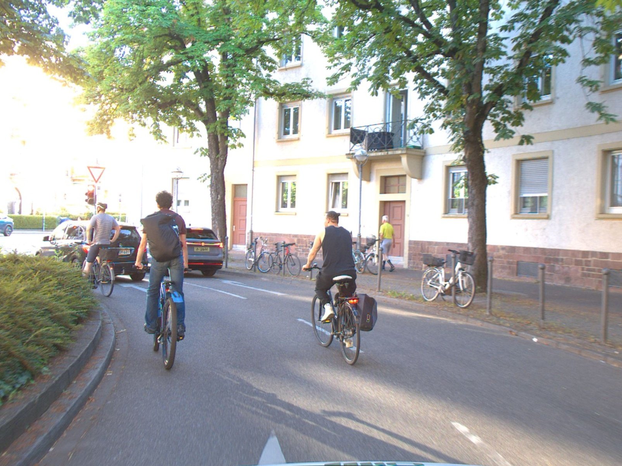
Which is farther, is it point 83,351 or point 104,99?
point 104,99

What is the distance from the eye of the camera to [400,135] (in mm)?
23908

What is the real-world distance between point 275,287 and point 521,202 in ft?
25.1

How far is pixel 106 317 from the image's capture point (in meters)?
9.85

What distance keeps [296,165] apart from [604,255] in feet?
47.2

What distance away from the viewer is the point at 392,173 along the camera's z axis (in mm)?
22741

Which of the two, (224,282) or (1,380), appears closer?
(1,380)

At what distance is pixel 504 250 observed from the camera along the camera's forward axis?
1838 cm

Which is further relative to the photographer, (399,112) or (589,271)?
(399,112)

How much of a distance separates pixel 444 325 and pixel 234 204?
68.9ft

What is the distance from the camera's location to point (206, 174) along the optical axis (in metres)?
24.9

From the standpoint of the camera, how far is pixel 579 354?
26.6 ft

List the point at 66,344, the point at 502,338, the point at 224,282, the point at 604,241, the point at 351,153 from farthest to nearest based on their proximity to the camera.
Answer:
the point at 351,153
the point at 224,282
the point at 604,241
the point at 502,338
the point at 66,344

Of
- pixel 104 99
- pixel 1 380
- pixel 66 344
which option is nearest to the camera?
pixel 1 380

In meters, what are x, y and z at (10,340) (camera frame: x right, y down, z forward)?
(-2.46, 0.84, 5.28)

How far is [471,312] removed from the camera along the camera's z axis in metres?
11.8

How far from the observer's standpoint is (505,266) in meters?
18.3

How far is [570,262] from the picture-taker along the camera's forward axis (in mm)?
16239

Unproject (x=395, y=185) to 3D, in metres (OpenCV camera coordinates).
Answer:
(3.11, -1.66, 22.93)

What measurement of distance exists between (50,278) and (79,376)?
3.48m

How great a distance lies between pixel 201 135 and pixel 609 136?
16043 mm

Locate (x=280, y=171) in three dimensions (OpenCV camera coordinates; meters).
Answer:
(-1.33, -2.54, 27.45)

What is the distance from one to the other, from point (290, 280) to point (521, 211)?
6981mm
